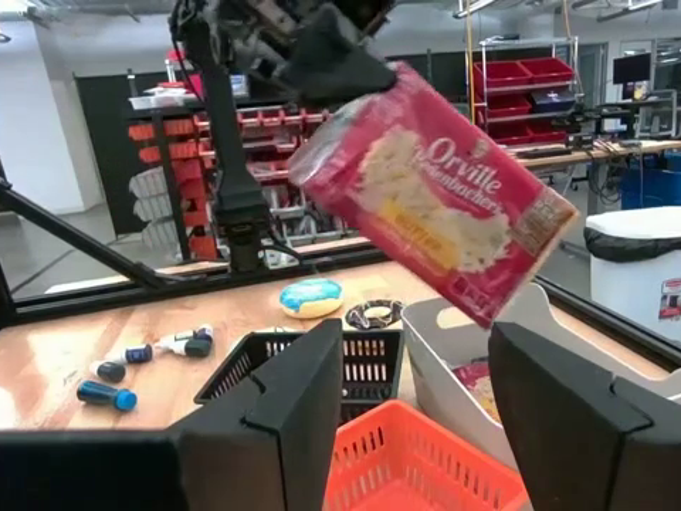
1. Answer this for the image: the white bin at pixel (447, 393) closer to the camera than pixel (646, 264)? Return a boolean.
True
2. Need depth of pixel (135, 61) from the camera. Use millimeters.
4320
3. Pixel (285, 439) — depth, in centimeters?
6.1
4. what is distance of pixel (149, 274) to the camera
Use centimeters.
70.8
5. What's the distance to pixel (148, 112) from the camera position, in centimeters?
240.9
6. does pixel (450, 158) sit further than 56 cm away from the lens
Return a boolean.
False
